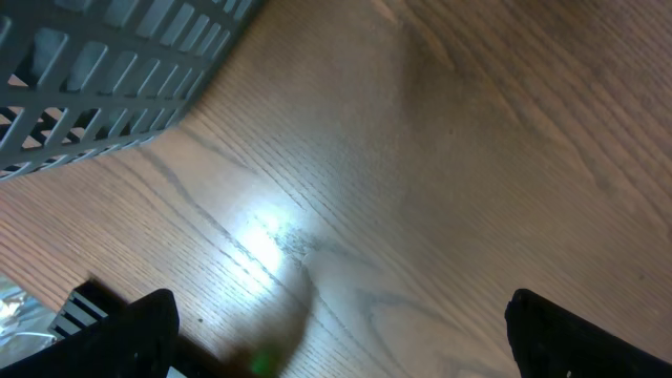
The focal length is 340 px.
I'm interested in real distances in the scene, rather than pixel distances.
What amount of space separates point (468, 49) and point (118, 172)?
0.350 m

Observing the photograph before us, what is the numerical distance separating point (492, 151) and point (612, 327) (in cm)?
20.9

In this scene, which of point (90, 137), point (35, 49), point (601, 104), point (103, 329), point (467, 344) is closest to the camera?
point (103, 329)

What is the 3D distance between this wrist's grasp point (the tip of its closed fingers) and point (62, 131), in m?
0.169

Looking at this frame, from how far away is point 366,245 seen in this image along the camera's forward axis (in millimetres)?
330

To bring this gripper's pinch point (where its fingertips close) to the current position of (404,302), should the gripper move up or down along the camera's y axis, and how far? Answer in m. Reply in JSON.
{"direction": "down", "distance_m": 0.079}

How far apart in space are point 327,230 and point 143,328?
0.249 metres

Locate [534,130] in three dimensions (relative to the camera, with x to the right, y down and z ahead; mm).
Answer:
(173, -52, 298)

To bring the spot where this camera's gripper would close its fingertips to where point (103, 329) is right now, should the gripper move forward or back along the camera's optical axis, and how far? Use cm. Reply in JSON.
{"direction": "back", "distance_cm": 2.2}

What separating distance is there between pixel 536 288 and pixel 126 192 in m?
0.412

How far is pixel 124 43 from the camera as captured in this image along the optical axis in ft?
0.543

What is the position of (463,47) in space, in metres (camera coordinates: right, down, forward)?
(0.107, -0.122, 0.290)

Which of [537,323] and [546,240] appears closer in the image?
[537,323]

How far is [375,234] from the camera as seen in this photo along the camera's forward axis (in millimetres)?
327

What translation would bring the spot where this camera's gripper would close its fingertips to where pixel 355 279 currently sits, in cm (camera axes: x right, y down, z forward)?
(1.8, 5.5, 24.2)

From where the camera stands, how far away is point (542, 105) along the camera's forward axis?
294 mm

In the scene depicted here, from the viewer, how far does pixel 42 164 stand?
0.581 ft

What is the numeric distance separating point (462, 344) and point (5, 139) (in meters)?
0.375

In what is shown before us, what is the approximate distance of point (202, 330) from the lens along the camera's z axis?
1.191 ft

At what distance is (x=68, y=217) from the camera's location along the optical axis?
351mm

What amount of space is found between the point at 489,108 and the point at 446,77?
47 mm

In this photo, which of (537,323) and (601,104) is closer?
(537,323)

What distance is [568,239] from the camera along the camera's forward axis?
0.313 metres

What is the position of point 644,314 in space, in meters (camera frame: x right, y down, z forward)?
(0.290, 0.118, 0.320)

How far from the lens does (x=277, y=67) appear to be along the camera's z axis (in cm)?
30.6

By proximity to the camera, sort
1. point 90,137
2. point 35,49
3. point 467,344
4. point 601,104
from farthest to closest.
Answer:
point 467,344, point 601,104, point 90,137, point 35,49
